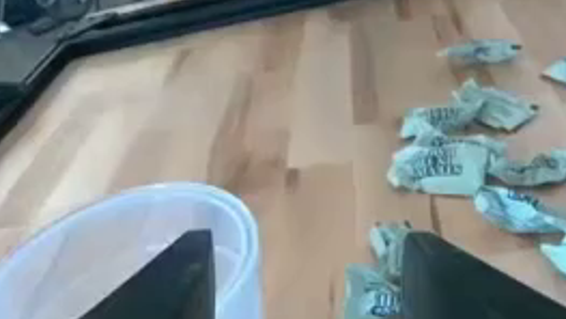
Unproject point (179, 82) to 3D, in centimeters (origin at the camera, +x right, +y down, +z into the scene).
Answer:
(-7.0, -5.1, 46.2)

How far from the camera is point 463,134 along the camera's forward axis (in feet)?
1.150

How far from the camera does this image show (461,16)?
44.6 cm

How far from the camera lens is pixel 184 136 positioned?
0.406 meters

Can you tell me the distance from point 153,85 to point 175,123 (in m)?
0.061

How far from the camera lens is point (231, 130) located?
15.68 inches

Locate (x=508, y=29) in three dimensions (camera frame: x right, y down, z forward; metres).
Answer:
(0.134, -0.078, 0.419)

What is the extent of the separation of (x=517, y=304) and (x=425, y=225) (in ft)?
0.725

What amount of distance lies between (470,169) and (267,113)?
5.09 inches

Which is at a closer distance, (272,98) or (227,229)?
(227,229)

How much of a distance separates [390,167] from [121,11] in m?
0.346

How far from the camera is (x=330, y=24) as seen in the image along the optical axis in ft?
1.571

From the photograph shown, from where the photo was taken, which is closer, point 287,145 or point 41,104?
point 287,145

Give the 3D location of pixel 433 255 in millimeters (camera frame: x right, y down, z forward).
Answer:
(20, 13, 96)

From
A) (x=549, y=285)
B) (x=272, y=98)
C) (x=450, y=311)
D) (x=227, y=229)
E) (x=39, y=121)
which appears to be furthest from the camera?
(x=39, y=121)

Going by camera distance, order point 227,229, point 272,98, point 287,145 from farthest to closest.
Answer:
point 272,98, point 287,145, point 227,229

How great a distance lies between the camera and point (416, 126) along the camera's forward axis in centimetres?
35.7

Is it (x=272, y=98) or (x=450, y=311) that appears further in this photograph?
(x=272, y=98)

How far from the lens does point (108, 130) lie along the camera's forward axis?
1.419ft

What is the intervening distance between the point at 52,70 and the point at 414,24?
278mm

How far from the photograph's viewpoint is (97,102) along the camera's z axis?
1.532 ft

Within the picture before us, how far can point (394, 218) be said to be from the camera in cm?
30.7

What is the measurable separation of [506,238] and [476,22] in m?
0.192
